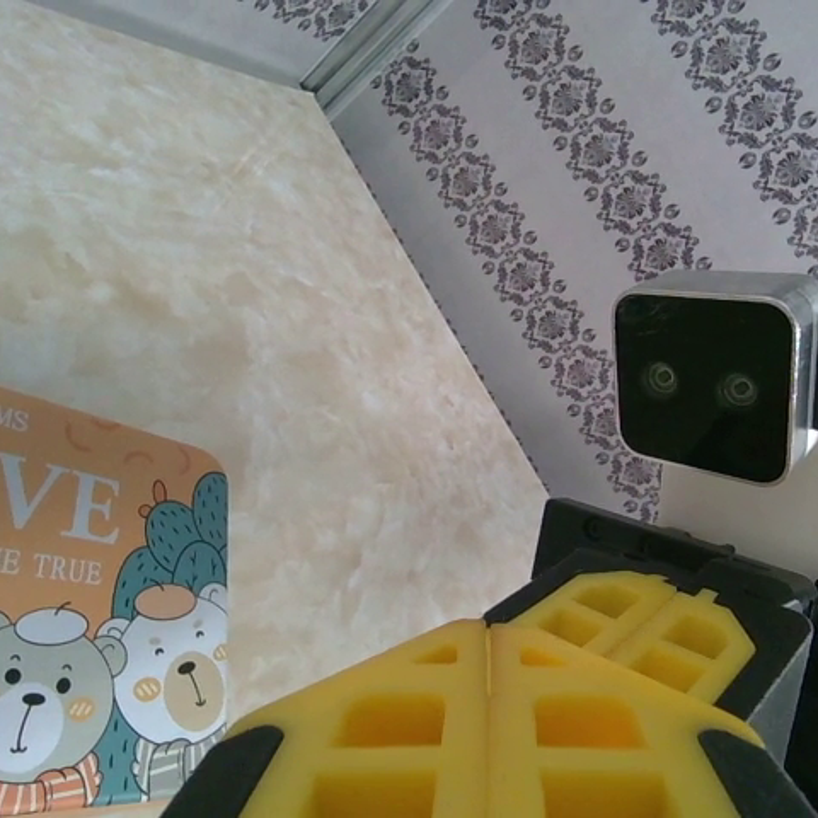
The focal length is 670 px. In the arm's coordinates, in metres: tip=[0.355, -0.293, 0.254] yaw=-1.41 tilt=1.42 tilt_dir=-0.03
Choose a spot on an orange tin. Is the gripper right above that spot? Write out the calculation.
Orange tin: pixel (69, 597)
Going straight down, the gripper lands: left of the image
Offset right in the image ≈ -0.013 m, ignoring height (the point only appears right of the landing spot because of the viewpoint)
Offset up in the image ≈ 0.074 m
Image right, in the arm's axes = (cos(yaw), sin(yaw)) = (cos(-1.41), sin(-1.41)) = (0.160, -0.987)
Image up, in the arm's axes = (-sin(yaw), cos(yaw)) = (0.987, 0.160)
Move = offset right × image right + offset up × image up = -0.013 × (0.160, -0.987) + 0.074 × (0.987, 0.160) = (0.071, 0.025) m
New position = tip + move = (0.355, -0.293) + (0.071, 0.025) = (0.426, -0.268) m
Length of the move = √(0.071² + 0.025²) = 0.075 m
Lined up (within 0.02 m)? 0.075 ≥ 0.02, so no
